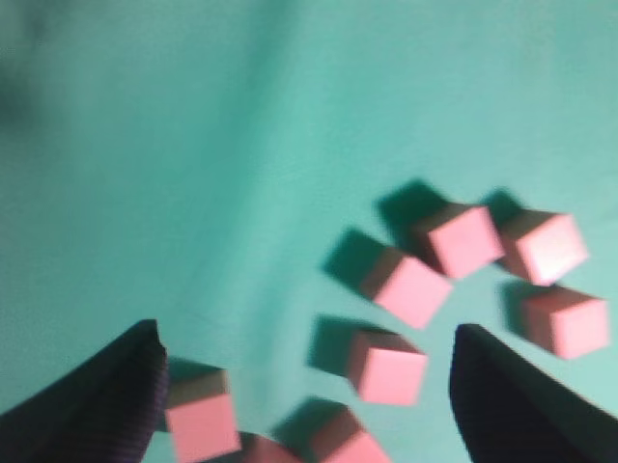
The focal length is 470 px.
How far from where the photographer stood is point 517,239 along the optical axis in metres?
0.26

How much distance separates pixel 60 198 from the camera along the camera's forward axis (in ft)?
0.76

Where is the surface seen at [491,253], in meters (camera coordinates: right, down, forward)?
(0.095, 0.021, 0.252)

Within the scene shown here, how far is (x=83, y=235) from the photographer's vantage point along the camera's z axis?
234mm

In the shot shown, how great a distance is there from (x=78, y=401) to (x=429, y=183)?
8.73 inches

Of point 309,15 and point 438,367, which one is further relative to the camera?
point 438,367

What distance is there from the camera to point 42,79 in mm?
222

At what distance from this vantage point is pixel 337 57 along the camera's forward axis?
25.0 centimetres

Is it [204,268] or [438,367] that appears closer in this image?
[204,268]

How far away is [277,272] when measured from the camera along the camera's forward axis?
0.840 feet

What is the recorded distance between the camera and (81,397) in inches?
3.20

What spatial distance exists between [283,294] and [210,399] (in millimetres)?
63

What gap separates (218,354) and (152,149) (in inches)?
4.48

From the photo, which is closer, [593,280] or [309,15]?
[309,15]

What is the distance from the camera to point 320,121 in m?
0.25

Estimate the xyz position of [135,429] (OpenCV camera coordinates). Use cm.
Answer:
(-3.5, 4.3, 9.4)

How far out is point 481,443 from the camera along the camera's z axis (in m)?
0.10

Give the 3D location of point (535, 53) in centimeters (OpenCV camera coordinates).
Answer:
(12.8, -9.2, 27.3)

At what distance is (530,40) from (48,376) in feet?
1.03

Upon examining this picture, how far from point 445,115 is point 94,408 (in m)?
0.23

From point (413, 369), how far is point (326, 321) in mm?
53
